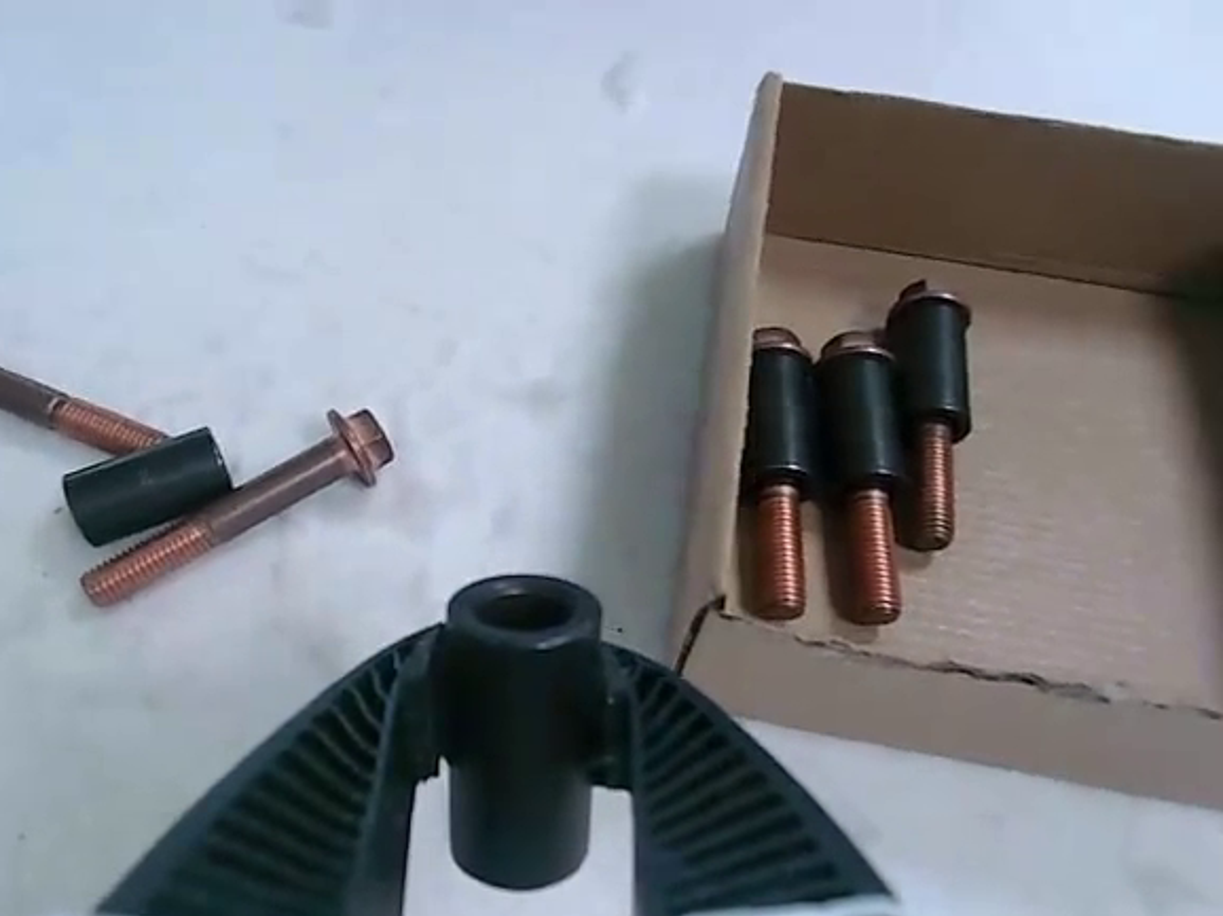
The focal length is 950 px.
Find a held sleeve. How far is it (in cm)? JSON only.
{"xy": [527, 730], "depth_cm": 11.7}
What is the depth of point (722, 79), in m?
0.32
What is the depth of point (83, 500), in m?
0.21
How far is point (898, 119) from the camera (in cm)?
24.0
